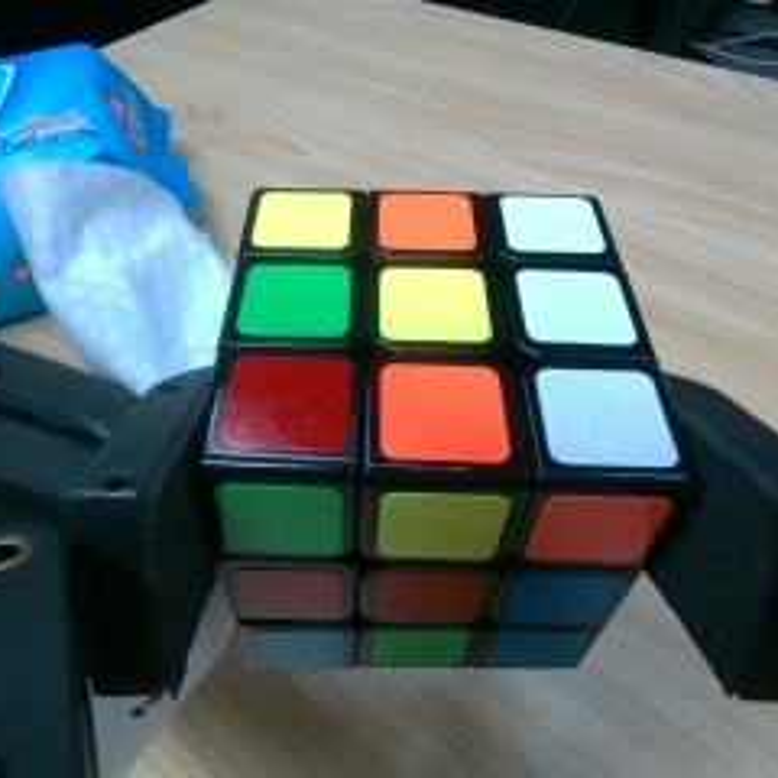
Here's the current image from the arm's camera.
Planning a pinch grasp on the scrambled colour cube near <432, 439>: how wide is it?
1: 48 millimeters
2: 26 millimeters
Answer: 1
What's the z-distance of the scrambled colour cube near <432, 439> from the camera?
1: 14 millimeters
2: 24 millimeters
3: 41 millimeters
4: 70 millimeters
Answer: 4
